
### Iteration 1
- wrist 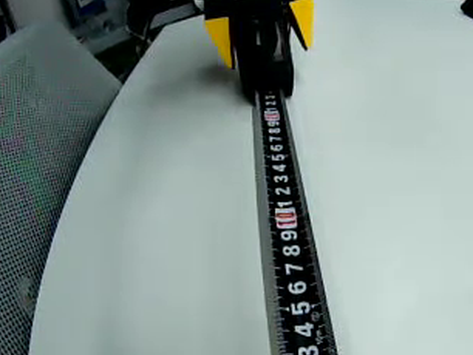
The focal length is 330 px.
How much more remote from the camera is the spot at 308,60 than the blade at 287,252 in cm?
The camera's distance to the spot at 308,60 is greater than its distance to the blade at 287,252 by 16.6 centimetres.
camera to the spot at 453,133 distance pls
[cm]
Along the camera's viewing axis, the spot at 453,133 is 19.6 centimetres out.
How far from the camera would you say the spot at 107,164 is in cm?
Measured from the camera, the spot at 107,164 is 27.1 centimetres away.

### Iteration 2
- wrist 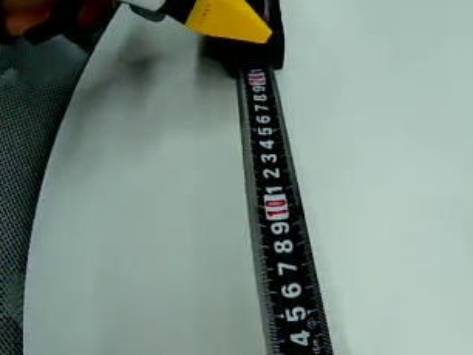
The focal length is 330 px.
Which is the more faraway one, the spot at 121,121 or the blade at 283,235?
Measured from the camera, the farther of the spot at 121,121 and the blade at 283,235 is the spot at 121,121.
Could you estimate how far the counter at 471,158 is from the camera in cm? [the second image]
The photo places the counter at 471,158 at a depth of 14.7 centimetres.
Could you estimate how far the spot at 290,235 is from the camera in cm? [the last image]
From the lens, the spot at 290,235 is about 12.8 centimetres away.

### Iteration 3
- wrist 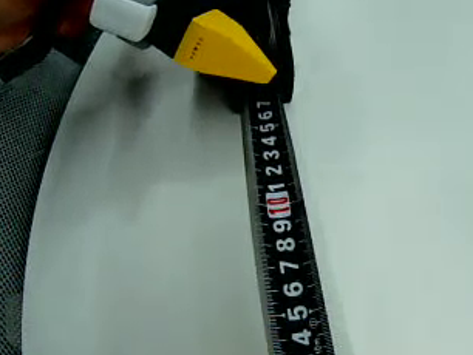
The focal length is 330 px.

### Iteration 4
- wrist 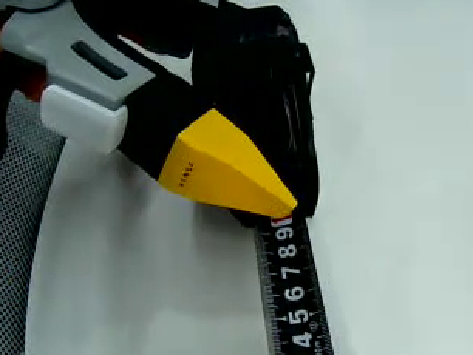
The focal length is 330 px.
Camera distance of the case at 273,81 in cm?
The distance between the camera and the case at 273,81 comes out to 12.3 centimetres.
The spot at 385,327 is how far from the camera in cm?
In camera coordinates, the spot at 385,327 has a depth of 11.8 centimetres.
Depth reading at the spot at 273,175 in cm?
The estimated depth of the spot at 273,175 from the camera is 11.7 centimetres.
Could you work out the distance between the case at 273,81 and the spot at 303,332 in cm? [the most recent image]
In the real scene, the case at 273,81 and the spot at 303,332 are separated by 9.4 centimetres, point to point.
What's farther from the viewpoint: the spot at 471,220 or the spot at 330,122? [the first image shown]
Of the spot at 471,220 and the spot at 330,122, the one farther from the camera is the spot at 330,122.
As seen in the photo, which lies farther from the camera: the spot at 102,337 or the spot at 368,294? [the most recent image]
Of the spot at 102,337 and the spot at 368,294, the more distant from the viewpoint is the spot at 102,337.
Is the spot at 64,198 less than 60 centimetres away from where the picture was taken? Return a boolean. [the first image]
True
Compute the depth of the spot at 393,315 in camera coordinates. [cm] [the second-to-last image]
Relative to the camera, the spot at 393,315 sits at a depth of 11.7 centimetres.
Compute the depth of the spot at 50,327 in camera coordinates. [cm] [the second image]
Along the camera's viewing axis, the spot at 50,327 is 16.3 centimetres out.
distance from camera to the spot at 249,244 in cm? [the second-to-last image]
As far as I can tell, the spot at 249,244 is 15.5 centimetres from the camera.
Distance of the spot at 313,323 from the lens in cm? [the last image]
The distance from the camera to the spot at 313,323 is 10.5 centimetres.
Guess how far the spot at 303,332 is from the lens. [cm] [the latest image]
Looking through the camera, the spot at 303,332 is about 10.4 centimetres away.
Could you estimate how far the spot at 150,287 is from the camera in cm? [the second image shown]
Relative to the camera, the spot at 150,287 sits at a depth of 15.8 centimetres.
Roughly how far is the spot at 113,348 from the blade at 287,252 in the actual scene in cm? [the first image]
Measured point to point, the spot at 113,348 and the blade at 287,252 are 10.7 centimetres apart.
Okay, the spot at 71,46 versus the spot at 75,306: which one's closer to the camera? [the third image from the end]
Looking at the spot at 71,46 and the spot at 75,306, what sits nearer the lens is the spot at 75,306.
